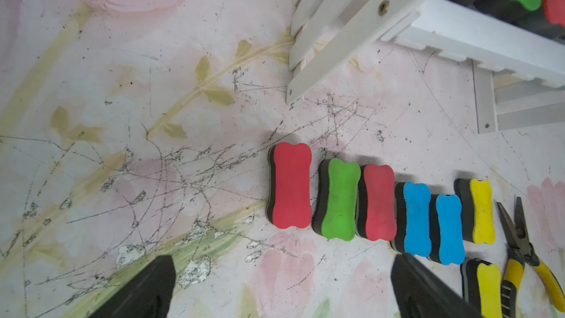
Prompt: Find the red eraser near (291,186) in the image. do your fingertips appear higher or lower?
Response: lower

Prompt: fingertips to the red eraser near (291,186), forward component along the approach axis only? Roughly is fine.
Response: approx. 4 inches

